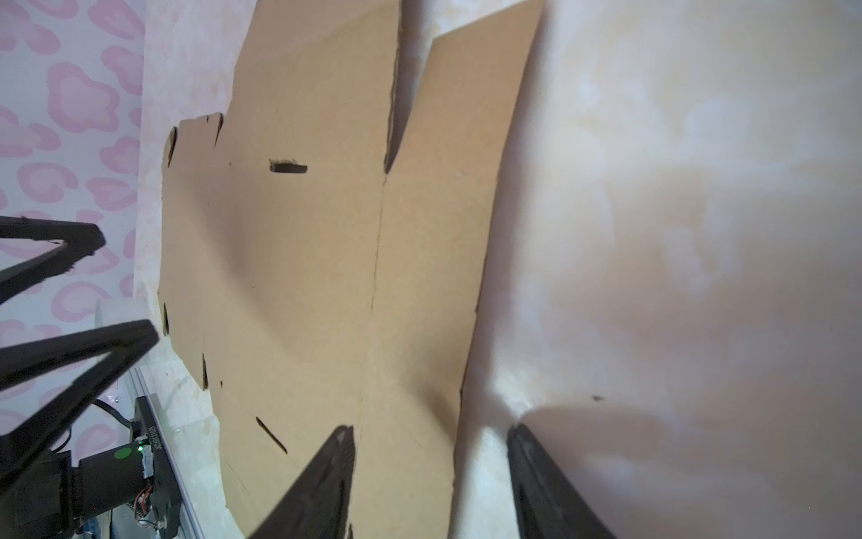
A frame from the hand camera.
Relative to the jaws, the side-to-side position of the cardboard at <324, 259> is 5cm to the left.
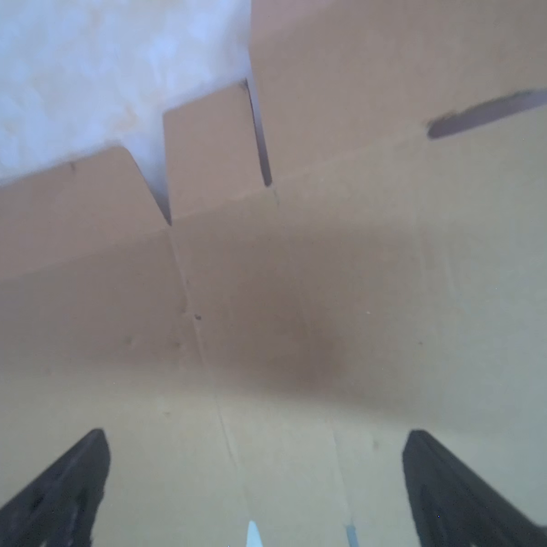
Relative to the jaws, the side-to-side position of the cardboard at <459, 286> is 10cm to the right.
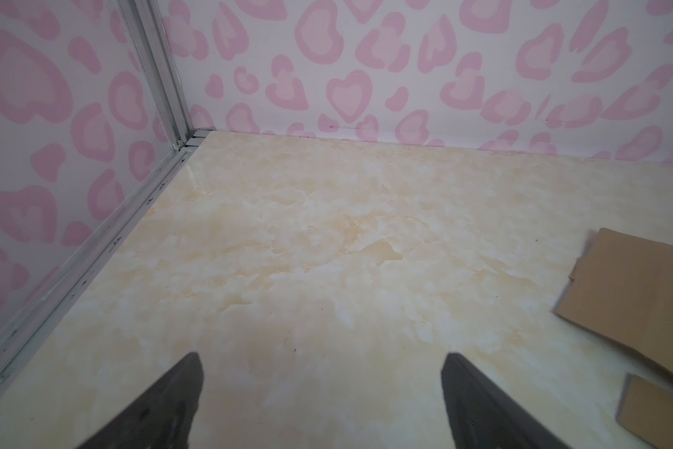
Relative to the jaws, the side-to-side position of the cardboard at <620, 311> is 25cm to the right.
